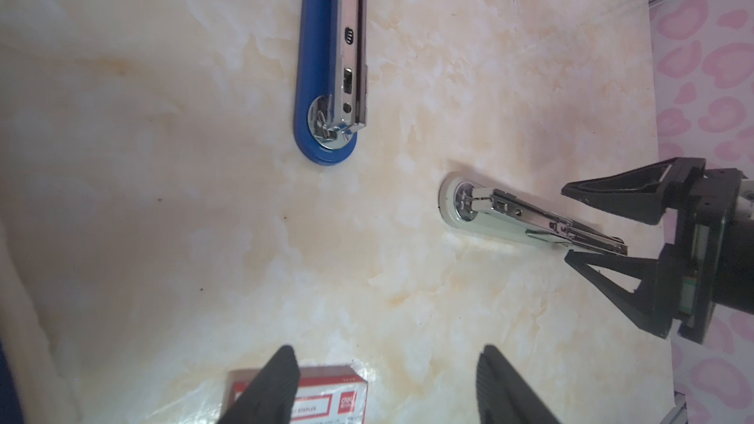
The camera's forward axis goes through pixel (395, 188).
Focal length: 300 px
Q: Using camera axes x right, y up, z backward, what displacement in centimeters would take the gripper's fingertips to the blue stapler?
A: -2.8, 8.6, -6.0
